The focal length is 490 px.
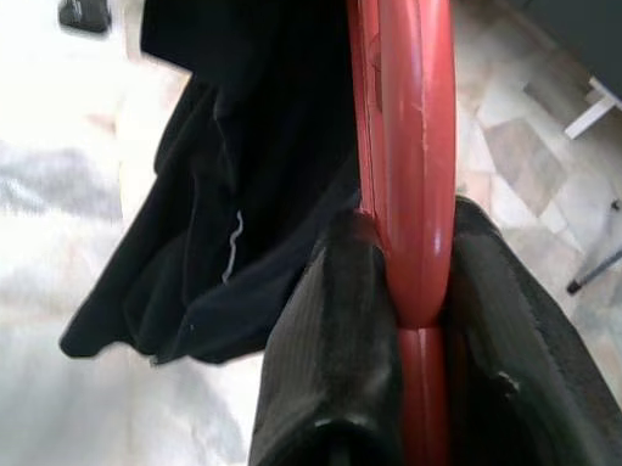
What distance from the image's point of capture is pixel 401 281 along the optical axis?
66 millimetres

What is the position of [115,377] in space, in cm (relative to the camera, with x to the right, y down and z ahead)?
(-32.1, 23.7, 80.7)

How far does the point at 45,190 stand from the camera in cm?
91.6

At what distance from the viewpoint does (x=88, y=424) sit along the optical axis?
0.764 meters

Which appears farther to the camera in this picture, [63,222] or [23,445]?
[63,222]

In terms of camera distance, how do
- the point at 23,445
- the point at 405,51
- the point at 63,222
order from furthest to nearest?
the point at 63,222 → the point at 23,445 → the point at 405,51

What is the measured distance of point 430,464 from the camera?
0.066m

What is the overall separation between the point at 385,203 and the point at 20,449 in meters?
0.848

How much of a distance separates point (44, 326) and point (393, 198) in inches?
34.81

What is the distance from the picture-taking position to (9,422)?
73.2cm

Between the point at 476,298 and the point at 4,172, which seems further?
the point at 4,172

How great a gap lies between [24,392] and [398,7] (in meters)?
0.873

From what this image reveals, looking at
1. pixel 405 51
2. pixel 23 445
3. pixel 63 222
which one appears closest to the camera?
pixel 405 51

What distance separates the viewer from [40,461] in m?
0.721

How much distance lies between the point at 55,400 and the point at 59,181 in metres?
0.403

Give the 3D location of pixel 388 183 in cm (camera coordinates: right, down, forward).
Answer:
(1.0, -0.7, 6.4)

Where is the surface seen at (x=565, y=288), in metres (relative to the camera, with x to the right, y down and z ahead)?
(0.640, 0.141, 1.234)

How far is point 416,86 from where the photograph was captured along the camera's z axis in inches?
2.40

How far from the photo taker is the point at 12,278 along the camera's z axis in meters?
0.828

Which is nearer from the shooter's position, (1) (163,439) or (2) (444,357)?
(2) (444,357)

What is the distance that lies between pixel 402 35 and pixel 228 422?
85.7cm

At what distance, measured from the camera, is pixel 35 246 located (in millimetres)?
864

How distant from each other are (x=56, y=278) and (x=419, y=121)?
91.5cm
